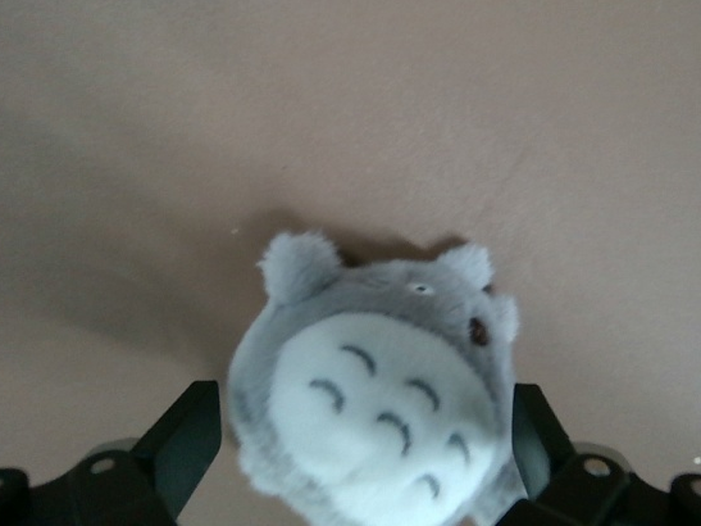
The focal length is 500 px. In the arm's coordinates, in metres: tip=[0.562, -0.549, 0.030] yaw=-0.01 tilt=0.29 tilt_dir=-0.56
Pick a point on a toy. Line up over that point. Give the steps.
Toy: at (374, 398)
Going straight down, the gripper lands at: (366, 411)
Error right in the image ≈ 0.000 m
Error up in the image ≈ 0.015 m
Image right, in the arm's axes = (cos(yaw), sin(yaw)) = (cos(-0.01), sin(-0.01)) = (1.000, -0.010)
Image up, in the arm's axes = (-sin(yaw), cos(yaw)) = (0.010, 1.000)
Move = error right · image right + error up · image up = 0.000 · (1.000, -0.010) + 0.015 · (0.010, 1.000) = (0.000, 0.015) m
Target = tip + move = (0.562, -0.549) + (0.000, 0.015) = (0.562, -0.534) m
Distance to move = √(0.000² + 0.015²) = 0.015 m
Lined up before moving (within 0.02 m)? 0.015 < 0.02, so yes
